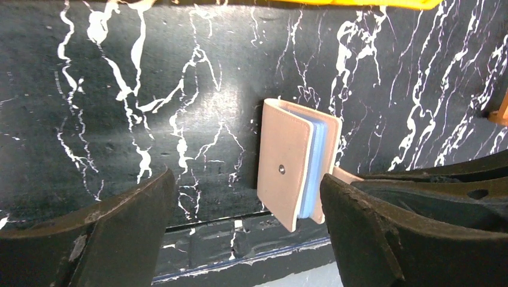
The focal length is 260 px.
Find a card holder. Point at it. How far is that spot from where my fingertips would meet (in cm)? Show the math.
Where the fingertips would meet: pixel (245, 177), depth ~ 14.9 cm
Card holder: pixel (301, 131), depth ~ 20.1 cm
Forward = object depth - fingertip depth = 20.1 - 14.9 = 5.2 cm
Right of the fingertips ~ 4.2 cm
Down from the fingertips ~ -2.9 cm
Total distance = sqrt(forward**2 + right**2 + down**2) = sqrt(5.2**2 + 4.2**2 + (-2.9)**2) = 7.3 cm
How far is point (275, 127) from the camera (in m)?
0.23
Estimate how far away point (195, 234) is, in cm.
28.7
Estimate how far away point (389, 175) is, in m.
0.19
